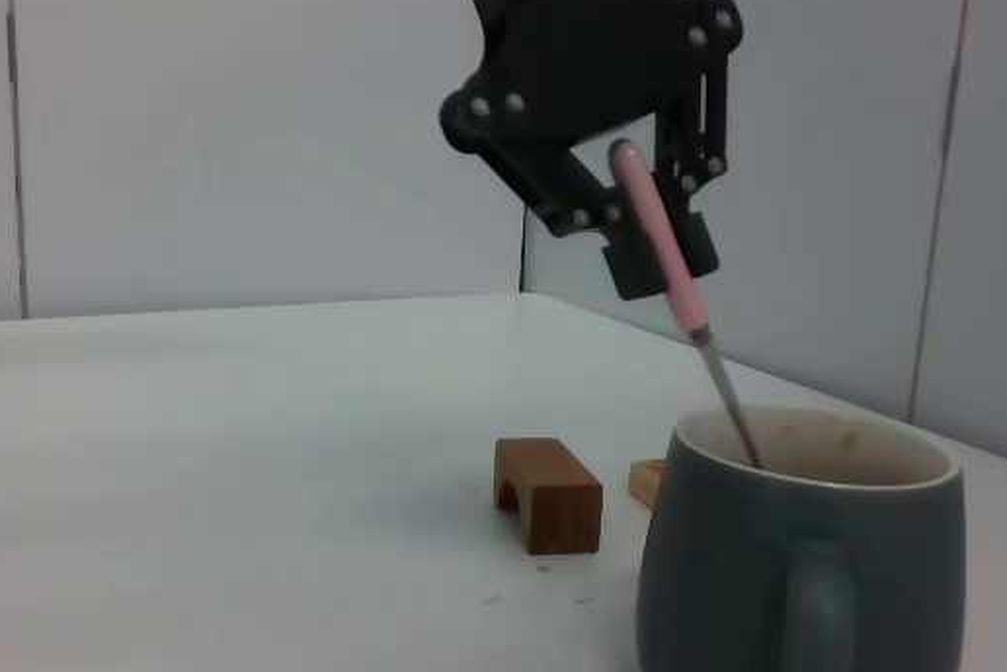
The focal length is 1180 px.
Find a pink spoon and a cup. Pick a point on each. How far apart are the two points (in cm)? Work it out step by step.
Pink spoon: at (662, 249), depth ~ 35.6 cm
Cup: at (736, 643), depth ~ 32.0 cm
Offset across the image ~ 11.0 cm
Depth offset = 35.6 - 32.0 = 3.6 cm
Straight-line distance = sqrt(offset across the image**2 + depth offset**2) = sqrt(11.0**2 + 3.6**2) = 11.6 cm
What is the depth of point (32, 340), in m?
0.780
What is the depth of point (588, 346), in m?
0.842
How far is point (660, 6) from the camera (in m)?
0.339
